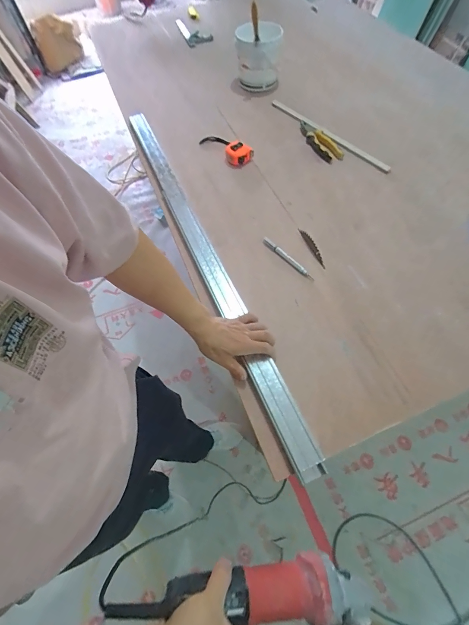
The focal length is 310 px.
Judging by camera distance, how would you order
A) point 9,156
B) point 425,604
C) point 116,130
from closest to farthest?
point 9,156
point 425,604
point 116,130

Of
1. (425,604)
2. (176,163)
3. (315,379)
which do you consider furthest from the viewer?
(425,604)

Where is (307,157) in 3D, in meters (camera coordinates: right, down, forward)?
(0.215, -0.457, 0.903)

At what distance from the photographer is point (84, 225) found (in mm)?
322

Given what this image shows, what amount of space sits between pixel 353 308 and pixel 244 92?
877 millimetres

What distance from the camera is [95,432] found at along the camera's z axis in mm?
334

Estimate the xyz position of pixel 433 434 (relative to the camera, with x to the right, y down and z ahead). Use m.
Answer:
(0.785, 0.483, 1.206)

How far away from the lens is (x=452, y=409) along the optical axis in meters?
1.233

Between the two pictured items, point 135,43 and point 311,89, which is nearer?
point 311,89

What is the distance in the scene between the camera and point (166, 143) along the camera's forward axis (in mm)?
933

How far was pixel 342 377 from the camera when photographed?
0.580 meters

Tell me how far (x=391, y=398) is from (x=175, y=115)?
109.8 cm

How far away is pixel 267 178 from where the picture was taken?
2.823 ft

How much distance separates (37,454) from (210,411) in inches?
40.77

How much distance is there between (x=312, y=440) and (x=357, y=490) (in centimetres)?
82.6

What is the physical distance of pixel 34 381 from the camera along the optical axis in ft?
0.808

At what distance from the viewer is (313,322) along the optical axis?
64.3cm

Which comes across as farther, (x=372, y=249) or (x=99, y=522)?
(x=372, y=249)

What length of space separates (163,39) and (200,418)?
1.583 metres

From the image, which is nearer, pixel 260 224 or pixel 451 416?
pixel 260 224

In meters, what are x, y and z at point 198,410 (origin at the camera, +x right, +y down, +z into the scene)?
(-0.149, 0.399, 1.247)

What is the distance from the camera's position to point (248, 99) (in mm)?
1039

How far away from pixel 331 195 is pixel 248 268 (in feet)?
1.105
